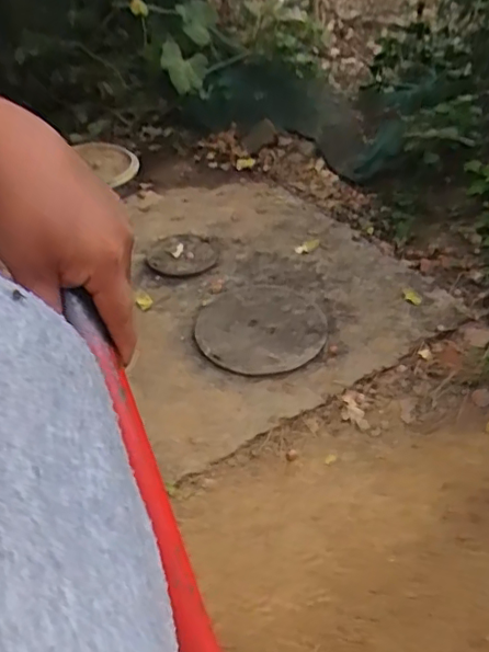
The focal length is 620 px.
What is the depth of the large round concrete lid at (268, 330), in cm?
179.7
